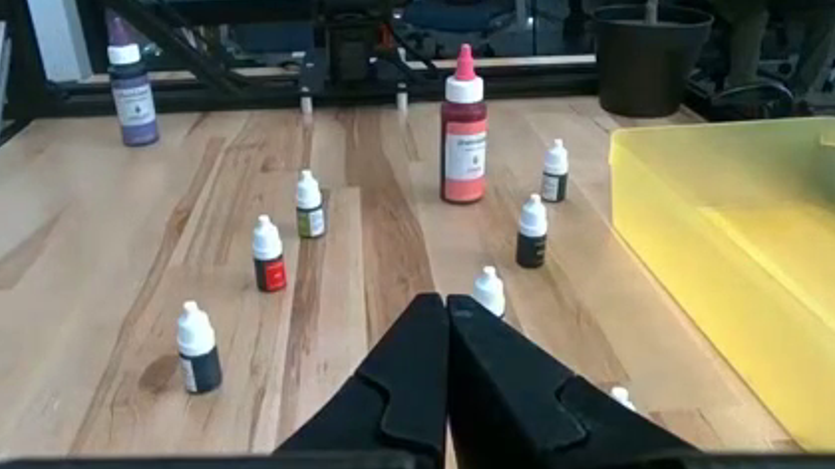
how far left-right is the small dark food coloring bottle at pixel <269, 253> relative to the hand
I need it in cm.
Left by 8.0 cm.
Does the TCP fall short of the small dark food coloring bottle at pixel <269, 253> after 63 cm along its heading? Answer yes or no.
No.
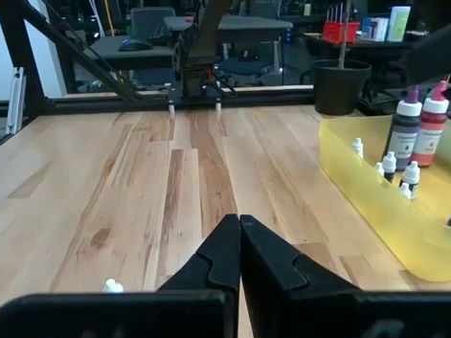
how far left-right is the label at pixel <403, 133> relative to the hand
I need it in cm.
Right by 25.3 cm.
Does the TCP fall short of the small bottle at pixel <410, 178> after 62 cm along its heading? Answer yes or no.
No.
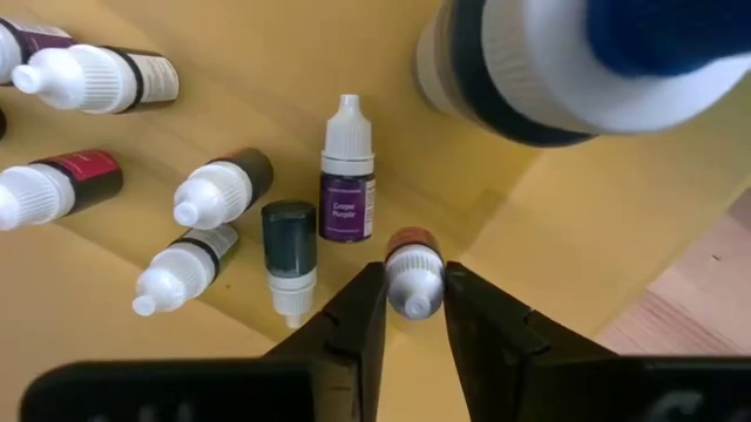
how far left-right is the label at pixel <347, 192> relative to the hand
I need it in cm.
Left by 2.1 cm.
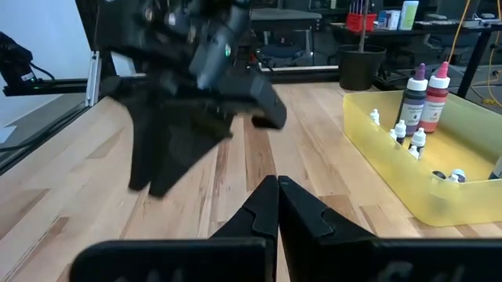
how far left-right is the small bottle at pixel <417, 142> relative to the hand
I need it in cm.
Right by 22.7 cm.
